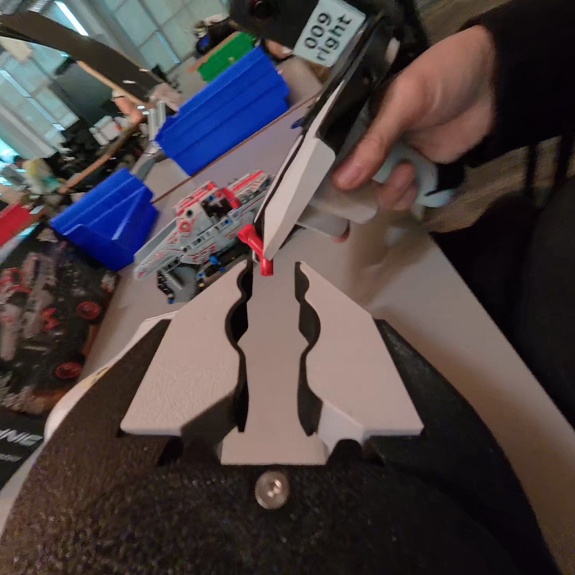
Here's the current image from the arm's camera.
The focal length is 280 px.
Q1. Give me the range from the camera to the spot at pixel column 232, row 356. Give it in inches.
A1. Along the camera's viewing axis, the spot at pixel column 232, row 356 is 3.2 in out.

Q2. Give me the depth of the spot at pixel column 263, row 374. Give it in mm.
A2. The spot at pixel column 263, row 374 is at a depth of 223 mm.

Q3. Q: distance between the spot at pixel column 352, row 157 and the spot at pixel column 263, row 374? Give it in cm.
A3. The vector from the spot at pixel column 352, row 157 to the spot at pixel column 263, row 374 has a length of 16.3 cm.

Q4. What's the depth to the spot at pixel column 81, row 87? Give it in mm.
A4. Seen from the camera, the spot at pixel column 81, row 87 lies at a depth of 3629 mm.

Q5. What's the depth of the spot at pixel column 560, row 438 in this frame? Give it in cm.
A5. The z-distance from the camera to the spot at pixel column 560, row 438 is 12.8 cm.

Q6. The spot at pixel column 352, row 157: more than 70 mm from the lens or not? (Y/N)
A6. Y

